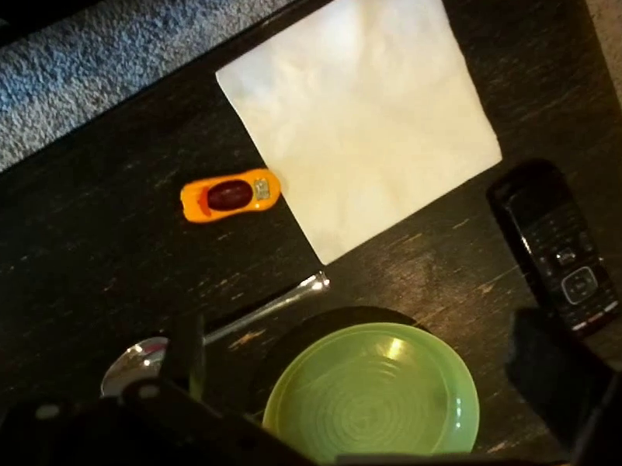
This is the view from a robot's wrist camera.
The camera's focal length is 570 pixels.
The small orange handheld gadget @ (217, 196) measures 28mm across.
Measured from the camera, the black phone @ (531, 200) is 439mm away.
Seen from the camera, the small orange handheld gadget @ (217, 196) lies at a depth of 414mm.
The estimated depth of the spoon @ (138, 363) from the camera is 452mm.
